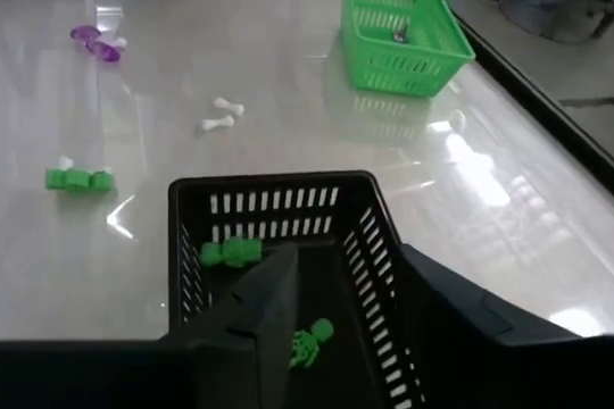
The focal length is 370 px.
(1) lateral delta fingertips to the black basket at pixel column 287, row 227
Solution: 1.2 inches to the left
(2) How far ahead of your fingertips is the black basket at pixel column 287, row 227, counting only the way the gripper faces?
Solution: 4.4 inches
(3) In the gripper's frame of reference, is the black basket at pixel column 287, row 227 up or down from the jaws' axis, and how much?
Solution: 1.6 inches down
